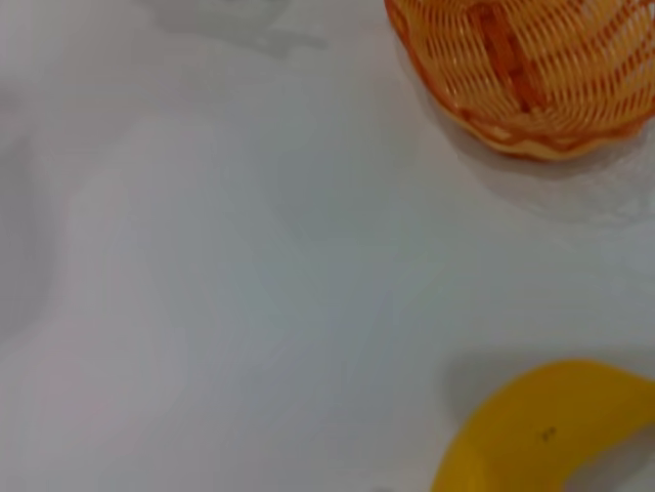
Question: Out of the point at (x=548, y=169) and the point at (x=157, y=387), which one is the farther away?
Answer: the point at (x=548, y=169)

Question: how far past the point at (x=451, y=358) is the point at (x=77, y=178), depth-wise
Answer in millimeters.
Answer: 65 mm

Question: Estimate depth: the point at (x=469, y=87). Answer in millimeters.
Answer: 317 mm

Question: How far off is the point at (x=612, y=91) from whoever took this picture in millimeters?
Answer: 295 mm

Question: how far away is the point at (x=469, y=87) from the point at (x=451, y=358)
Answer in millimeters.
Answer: 143 mm

